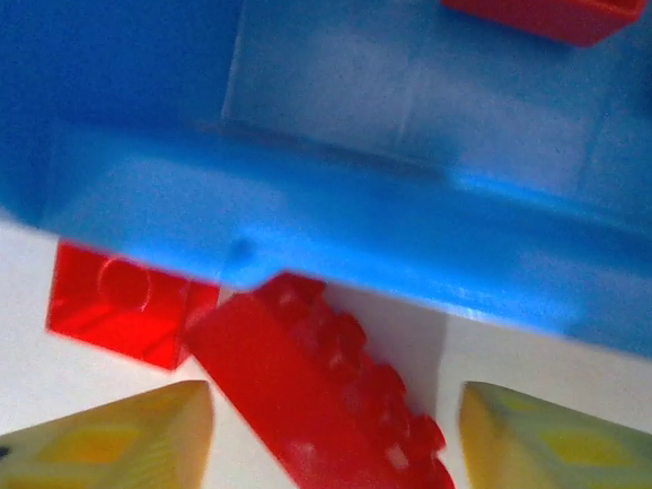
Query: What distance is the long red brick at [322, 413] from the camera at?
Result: 8.5 cm
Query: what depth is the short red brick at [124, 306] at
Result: 9.5 cm
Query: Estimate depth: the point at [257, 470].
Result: 12.4 cm
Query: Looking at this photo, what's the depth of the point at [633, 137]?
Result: 9.2 cm
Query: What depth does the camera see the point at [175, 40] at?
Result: 7.7 cm
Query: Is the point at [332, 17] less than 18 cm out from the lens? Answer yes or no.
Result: yes
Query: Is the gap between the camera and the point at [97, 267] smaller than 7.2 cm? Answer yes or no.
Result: no
